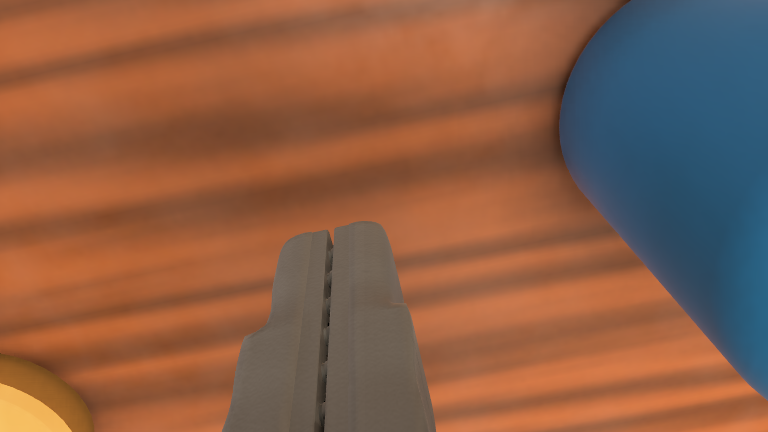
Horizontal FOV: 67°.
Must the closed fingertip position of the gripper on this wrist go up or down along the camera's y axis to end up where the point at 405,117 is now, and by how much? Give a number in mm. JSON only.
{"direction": "up", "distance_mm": 40}

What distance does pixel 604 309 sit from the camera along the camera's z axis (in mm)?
266

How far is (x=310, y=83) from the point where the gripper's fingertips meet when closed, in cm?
8.6

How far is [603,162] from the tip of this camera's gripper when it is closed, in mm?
86

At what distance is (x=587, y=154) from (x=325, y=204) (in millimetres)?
101

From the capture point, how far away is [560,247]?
25.0 cm

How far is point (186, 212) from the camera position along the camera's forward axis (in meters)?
0.234

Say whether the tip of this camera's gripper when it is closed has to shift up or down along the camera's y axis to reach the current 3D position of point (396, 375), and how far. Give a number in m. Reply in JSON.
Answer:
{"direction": "down", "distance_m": 0.019}

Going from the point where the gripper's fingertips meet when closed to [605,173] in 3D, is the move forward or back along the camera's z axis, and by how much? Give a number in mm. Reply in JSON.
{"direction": "forward", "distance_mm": 33}

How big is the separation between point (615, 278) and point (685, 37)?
12.7 cm

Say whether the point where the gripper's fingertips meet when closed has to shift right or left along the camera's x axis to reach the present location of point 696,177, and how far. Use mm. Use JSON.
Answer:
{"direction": "right", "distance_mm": 81}

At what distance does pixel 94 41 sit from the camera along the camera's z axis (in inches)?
7.97

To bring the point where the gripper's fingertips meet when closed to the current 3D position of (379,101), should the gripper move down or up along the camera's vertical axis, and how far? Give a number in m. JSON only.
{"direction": "up", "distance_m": 0.046}

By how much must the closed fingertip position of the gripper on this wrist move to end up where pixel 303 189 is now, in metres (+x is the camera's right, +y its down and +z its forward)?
(-0.022, -0.014, 0.086)

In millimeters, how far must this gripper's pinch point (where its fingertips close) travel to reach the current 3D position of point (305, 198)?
91

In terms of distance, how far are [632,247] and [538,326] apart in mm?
99

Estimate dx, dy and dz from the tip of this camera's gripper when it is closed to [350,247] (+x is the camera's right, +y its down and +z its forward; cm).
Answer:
(0.3, 0.3, -3.2)

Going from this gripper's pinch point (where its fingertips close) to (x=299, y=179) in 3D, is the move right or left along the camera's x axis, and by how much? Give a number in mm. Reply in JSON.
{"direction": "left", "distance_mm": 23}

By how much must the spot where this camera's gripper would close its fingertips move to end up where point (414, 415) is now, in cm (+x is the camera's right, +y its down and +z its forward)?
(1.4, 2.2, -7.3)

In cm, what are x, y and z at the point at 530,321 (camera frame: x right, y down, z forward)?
(6.7, 4.8, 26.7)
